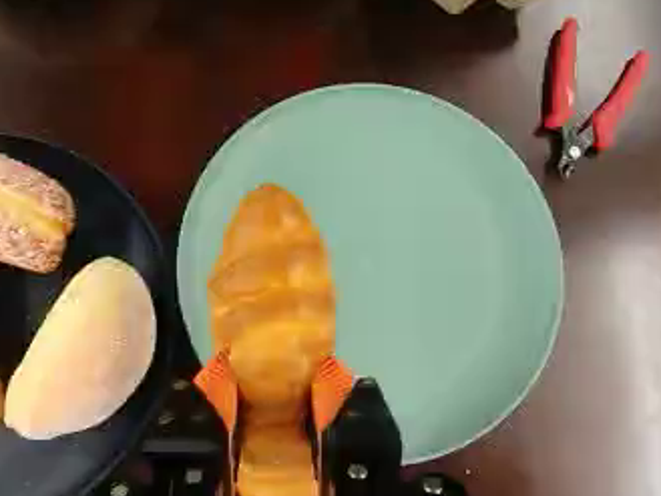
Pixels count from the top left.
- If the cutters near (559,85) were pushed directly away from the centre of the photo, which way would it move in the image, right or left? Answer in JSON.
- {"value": "right"}
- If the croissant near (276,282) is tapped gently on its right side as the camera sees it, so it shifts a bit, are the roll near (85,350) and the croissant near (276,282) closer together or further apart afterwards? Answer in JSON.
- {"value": "closer together"}
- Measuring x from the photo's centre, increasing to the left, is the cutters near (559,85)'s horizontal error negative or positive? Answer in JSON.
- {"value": "negative"}
